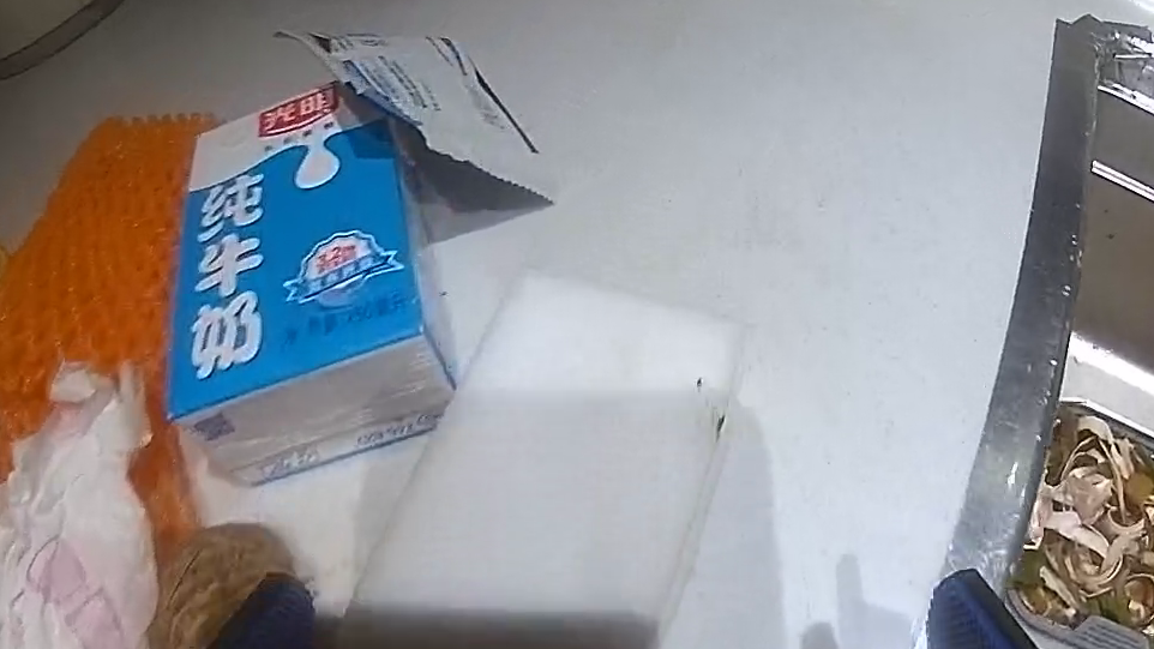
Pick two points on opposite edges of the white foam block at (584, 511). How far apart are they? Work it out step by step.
True size ~ 6.3 cm
Opposite edges: (425, 448), (693, 555)
Size in the image = sqrt((693 - 425)**2 + (555 - 448)**2) = 289 px
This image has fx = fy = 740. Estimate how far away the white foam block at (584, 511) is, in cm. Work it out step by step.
Distance = focal length * true size / size in the image = 740 * 6.3 / 289 = 16.1 cm
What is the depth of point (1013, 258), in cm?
19.4
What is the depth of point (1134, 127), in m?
0.287
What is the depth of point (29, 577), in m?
0.117
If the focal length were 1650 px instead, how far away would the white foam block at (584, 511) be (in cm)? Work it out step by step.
Distance = focal length * true size / size in the image = 1650 * 6.3 / 289 = 36.0 cm
